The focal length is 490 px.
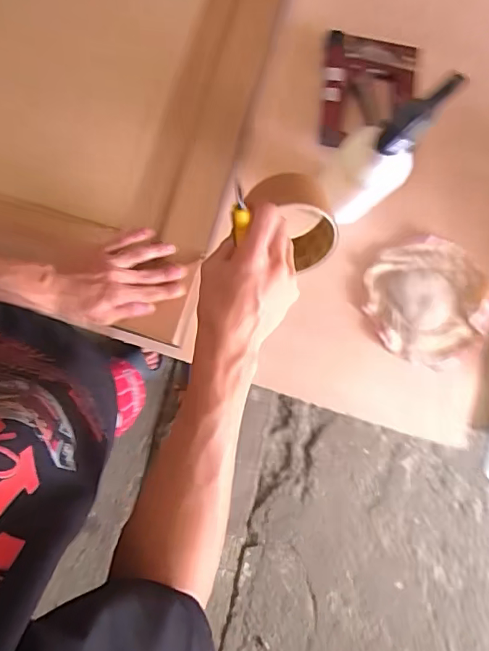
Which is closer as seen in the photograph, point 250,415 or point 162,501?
point 162,501

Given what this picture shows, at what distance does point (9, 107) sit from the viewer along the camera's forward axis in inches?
23.12

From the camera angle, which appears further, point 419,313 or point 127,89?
point 419,313

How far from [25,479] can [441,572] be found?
1461 millimetres

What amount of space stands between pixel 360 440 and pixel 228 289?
46.65 inches

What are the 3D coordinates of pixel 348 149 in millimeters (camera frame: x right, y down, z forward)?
(107, -186, 503)

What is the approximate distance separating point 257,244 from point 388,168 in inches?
8.06

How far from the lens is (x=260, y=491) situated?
57.28 inches

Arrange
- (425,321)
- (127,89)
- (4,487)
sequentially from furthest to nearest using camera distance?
(425,321), (127,89), (4,487)

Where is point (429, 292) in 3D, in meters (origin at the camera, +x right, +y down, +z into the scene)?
(0.232, -0.046, 0.647)

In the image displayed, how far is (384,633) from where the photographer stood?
143.7cm

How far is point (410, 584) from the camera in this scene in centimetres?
146.1

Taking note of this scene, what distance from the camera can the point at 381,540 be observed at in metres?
1.456

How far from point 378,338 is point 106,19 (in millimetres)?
585

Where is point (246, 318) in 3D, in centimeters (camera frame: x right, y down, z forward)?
(0.0, -0.7, 38.7)

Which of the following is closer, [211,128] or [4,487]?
[4,487]

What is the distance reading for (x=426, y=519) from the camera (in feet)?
4.855

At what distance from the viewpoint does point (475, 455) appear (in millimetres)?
1458

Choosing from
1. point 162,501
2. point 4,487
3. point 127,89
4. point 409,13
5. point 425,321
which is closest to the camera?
point 4,487

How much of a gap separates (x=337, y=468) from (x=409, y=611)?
399 mm

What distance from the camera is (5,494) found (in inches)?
10.88

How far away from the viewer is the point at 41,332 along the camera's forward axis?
563 mm

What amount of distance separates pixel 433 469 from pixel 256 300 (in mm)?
1294
